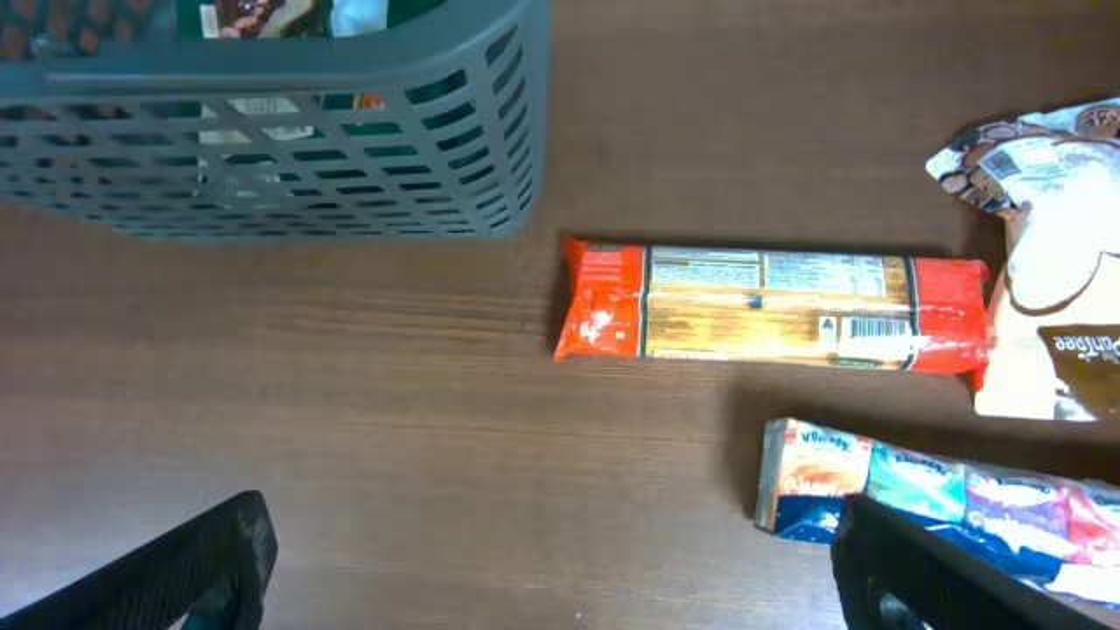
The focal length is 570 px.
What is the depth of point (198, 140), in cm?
25.3
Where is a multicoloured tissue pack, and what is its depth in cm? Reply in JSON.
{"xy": [1033, 522], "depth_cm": 32.0}
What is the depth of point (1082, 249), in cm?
39.3
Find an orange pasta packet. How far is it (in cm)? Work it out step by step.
Pixel: (671, 303)
Edge pixels: (573, 300), (984, 315)
Span in the image = sqrt((984 - 573)^2 + (315 - 300)^2) = 411 px
Physical span ≈ 27.6 cm
Depth = focal length * physical span / span in the image = 570 * 27.6 / 411 = 38.3 cm
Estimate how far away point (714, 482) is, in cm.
40.3
